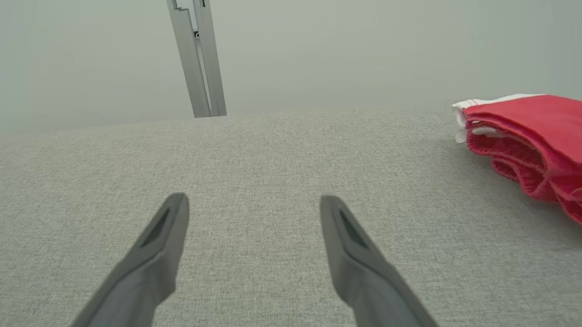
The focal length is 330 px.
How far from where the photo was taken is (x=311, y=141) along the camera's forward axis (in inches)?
13.90

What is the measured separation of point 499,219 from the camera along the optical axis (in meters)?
0.252

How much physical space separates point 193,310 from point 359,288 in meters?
0.145

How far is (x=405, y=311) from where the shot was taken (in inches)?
2.75

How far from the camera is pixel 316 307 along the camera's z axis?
0.634 ft

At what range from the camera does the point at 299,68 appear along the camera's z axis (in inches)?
27.96

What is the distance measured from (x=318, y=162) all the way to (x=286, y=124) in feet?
0.326

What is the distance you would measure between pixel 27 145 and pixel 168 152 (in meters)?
0.225

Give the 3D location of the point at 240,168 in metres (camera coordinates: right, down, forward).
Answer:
(-0.048, 0.005, 0.310)

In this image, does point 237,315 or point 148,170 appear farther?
point 148,170

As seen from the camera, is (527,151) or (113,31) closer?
(527,151)

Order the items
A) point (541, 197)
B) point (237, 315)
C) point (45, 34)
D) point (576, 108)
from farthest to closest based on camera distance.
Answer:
point (45, 34) → point (576, 108) → point (541, 197) → point (237, 315)

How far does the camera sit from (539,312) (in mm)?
194

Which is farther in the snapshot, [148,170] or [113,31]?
[113,31]

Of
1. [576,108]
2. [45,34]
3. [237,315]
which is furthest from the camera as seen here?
[45,34]

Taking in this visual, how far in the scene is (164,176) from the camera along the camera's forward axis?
30.4 centimetres

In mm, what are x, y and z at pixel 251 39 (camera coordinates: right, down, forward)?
(-82, -248, 671)

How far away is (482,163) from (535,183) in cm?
5.6

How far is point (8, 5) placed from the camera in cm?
58.8

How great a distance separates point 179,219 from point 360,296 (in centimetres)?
5.2

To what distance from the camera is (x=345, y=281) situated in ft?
0.280

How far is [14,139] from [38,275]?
32.5cm

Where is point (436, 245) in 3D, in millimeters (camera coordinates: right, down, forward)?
(95, 54, 231)
